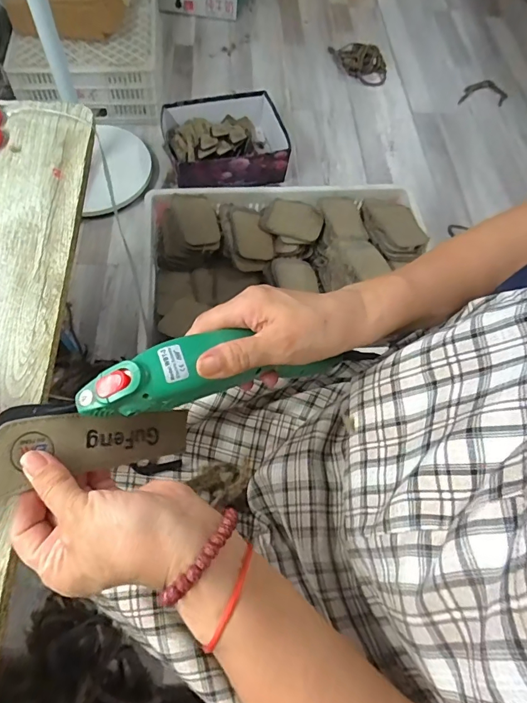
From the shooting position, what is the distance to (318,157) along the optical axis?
1285 millimetres

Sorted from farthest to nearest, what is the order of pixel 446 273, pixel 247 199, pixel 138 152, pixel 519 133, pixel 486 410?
pixel 519 133 > pixel 138 152 > pixel 247 199 > pixel 446 273 > pixel 486 410

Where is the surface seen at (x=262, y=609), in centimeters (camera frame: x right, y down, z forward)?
(-0.2, 13.7, 24.3)

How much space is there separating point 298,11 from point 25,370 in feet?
6.395

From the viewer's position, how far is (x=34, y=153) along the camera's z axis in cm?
49.3

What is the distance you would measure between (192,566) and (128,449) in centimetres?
10.4

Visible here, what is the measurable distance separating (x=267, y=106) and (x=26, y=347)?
3.809 ft

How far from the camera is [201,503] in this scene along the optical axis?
264 mm

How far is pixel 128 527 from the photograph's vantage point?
0.753 ft

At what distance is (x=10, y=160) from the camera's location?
484mm

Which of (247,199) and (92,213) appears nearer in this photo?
(247,199)

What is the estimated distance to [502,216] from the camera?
0.348 meters

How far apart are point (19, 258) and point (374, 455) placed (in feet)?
1.315

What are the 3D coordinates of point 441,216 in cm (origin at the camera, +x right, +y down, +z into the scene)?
(50.3, -39.4, 124.1)

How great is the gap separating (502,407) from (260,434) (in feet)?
0.863

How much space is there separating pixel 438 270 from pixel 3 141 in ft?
1.770

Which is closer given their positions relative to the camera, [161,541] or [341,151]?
[161,541]

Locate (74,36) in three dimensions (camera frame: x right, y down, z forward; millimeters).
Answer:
(-589, -979, 1184)

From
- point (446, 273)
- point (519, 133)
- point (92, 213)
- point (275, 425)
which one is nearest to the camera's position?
point (446, 273)

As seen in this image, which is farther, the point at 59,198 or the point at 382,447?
the point at 59,198

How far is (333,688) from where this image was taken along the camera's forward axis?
9.25 inches

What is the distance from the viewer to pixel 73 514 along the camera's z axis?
23.5 centimetres

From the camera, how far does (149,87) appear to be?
1.167 metres
